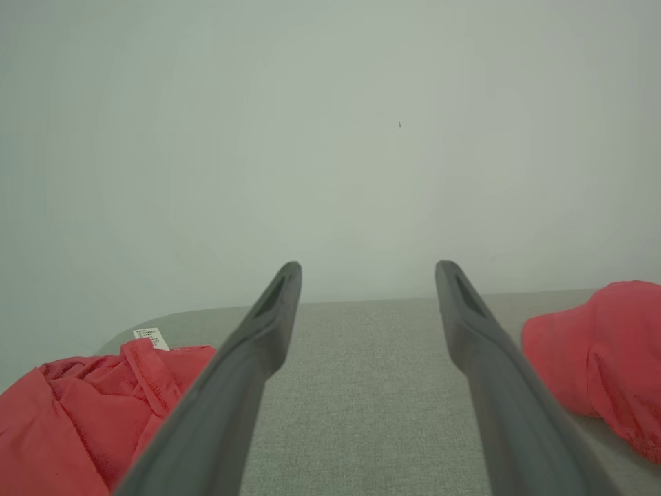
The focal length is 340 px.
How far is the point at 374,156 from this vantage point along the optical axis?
58.0 centimetres

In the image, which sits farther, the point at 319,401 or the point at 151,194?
the point at 151,194

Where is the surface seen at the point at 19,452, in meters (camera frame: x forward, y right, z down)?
(0.239, -0.219, 0.144)

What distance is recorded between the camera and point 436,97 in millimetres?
546

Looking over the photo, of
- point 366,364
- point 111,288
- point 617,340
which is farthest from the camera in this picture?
point 111,288

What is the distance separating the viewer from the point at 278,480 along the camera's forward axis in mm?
236

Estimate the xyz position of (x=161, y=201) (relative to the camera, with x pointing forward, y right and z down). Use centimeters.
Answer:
(63.0, -29.7, -8.2)

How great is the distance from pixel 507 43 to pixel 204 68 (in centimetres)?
48.3

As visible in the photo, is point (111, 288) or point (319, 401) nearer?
point (319, 401)

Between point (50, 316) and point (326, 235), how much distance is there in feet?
1.926

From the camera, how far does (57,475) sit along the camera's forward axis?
23.0cm

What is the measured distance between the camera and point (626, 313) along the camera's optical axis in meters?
0.246

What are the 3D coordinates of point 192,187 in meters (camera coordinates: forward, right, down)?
(0.618, -0.239, -0.105)

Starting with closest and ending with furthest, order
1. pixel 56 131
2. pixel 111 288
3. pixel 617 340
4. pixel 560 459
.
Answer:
1. pixel 560 459
2. pixel 617 340
3. pixel 56 131
4. pixel 111 288

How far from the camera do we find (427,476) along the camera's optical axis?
0.220 metres

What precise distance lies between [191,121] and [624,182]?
77.5cm

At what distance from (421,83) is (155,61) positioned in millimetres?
422

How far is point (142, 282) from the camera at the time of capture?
67.9 cm

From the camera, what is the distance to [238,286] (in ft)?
2.195

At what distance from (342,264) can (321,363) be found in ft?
1.009

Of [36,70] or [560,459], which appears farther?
[36,70]

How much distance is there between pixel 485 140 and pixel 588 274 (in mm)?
349

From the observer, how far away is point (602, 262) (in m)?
0.606
